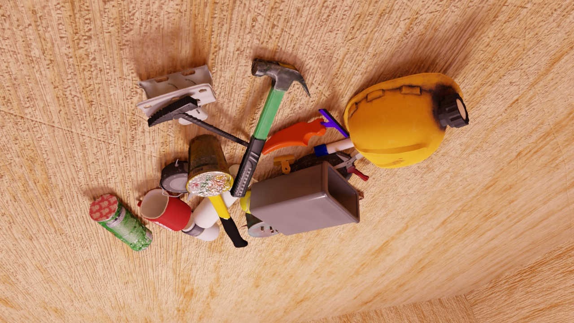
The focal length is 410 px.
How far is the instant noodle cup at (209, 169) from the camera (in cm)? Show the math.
Opposite edges: (209, 134), (209, 196)
Physical size parallel to the image plane ≈ 13.3 cm
Size in the image = 196 − 134 = 62 px
Depth = focal length × physical size / size in the image = 410 × 13.3 / 62 = 88.0 cm
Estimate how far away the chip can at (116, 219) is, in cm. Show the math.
Opposite edges: (94, 200), (151, 243)
Physical size parallel to the image plane ≈ 18.5 cm
Size in the image = √((151 − 94)² + (243 − 200)²) = 71 px
Depth = focal length × physical size / size in the image = 410 × 18.5 / 71 = 106.8 cm
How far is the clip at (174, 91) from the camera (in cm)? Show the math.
Opposite edges: (136, 105), (213, 86)
Physical size parallel to the image plane ≈ 14.0 cm
Size in the image = √((213 − 136)² + (105 − 86)²) = 79 px
Depth = focal length × physical size / size in the image = 410 × 14.0 / 79 = 72.7 cm
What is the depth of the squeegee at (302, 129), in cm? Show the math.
Opposite edges: (262, 148), (353, 145)
Physical size parallel to the image plane ≈ 19.9 cm
Size in the image = √((353 − 262)² + (148 − 145)²) = 91 px
Depth = focal length × physical size / size in the image = 410 × 19.9 / 91 = 89.7 cm
